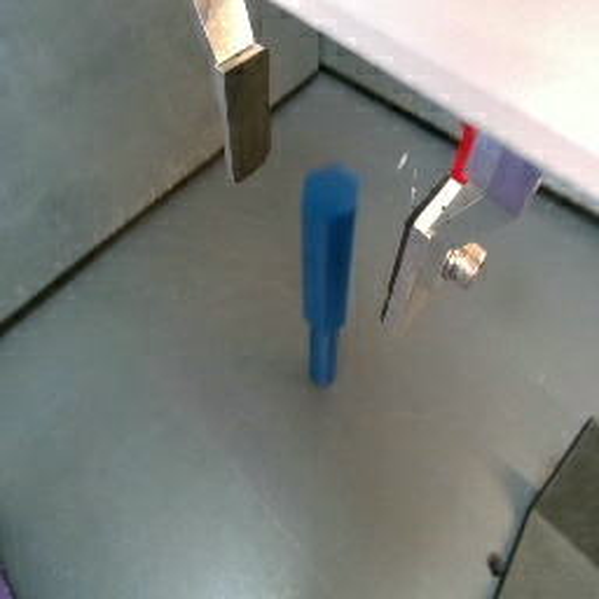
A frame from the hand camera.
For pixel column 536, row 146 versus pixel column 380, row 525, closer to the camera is pixel column 536, row 146.
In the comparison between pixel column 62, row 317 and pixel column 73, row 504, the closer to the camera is pixel column 73, row 504.
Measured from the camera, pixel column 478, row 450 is 7.4 in away.
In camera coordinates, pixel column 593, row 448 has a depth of 6.1 in.
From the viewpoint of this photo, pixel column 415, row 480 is 7.2 in away.
